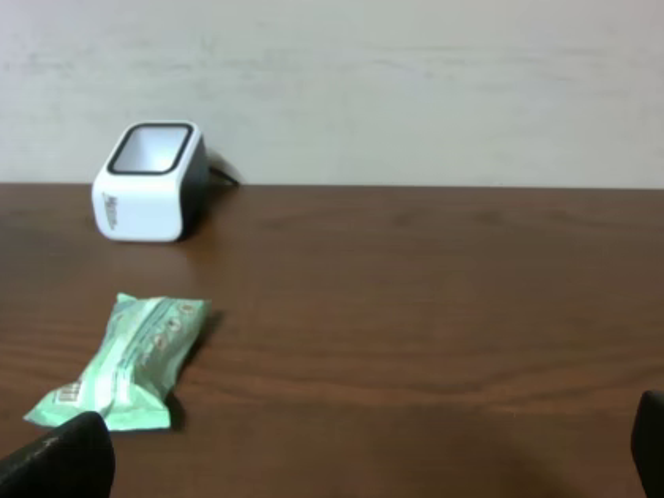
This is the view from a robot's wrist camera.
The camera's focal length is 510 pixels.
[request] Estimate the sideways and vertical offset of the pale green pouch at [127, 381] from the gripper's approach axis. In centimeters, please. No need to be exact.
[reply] Left 13 centimeters and down 11 centimeters
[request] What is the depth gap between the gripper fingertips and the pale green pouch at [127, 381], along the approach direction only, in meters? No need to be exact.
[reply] Approx. 0.16 meters
